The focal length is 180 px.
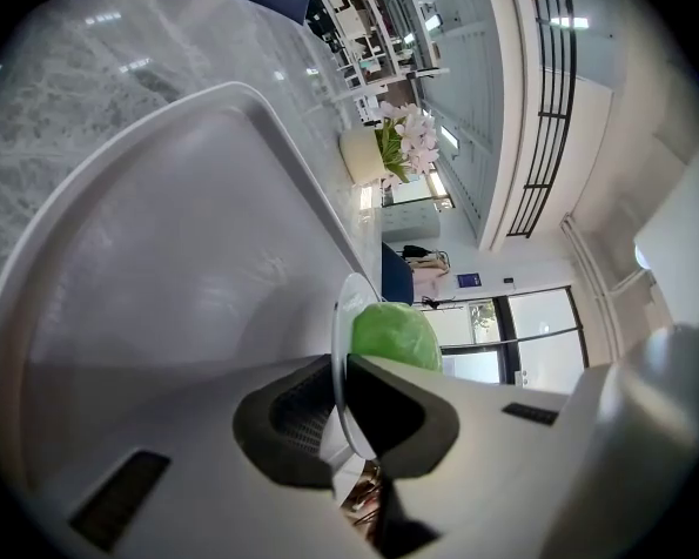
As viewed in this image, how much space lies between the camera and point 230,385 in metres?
0.080

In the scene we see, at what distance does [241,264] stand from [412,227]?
13.720 feet

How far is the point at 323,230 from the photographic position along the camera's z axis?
189mm

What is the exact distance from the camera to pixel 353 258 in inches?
9.65

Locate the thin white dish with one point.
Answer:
(341, 337)

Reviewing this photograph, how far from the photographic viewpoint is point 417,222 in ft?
12.594

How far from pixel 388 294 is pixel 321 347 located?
683 mm

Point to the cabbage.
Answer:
(396, 335)

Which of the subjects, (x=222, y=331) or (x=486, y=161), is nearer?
(x=222, y=331)

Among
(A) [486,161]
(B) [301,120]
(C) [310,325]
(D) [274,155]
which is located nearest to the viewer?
(D) [274,155]

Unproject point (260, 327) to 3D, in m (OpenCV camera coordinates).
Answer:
(-0.057, 0.031, 0.105)

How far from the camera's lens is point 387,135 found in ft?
0.904

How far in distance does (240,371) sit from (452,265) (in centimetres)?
411.0

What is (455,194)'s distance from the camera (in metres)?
4.263

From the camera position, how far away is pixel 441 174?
472.2cm

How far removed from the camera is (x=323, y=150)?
24.4 centimetres

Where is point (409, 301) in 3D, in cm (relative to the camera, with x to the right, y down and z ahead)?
(27.9, 10.2, 80.8)

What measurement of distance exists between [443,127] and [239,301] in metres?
5.607

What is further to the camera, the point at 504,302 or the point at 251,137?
the point at 504,302
